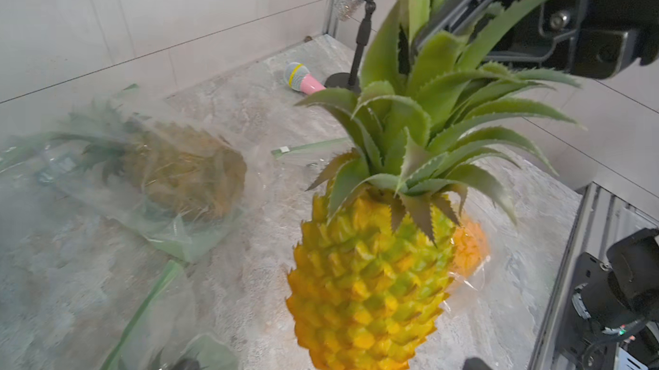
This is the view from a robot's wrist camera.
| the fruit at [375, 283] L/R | right |
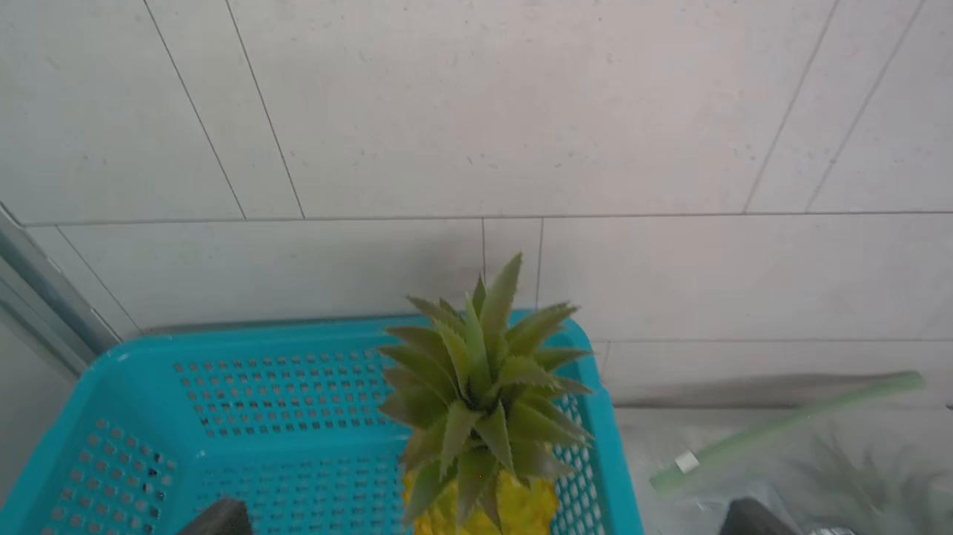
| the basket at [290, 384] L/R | left |
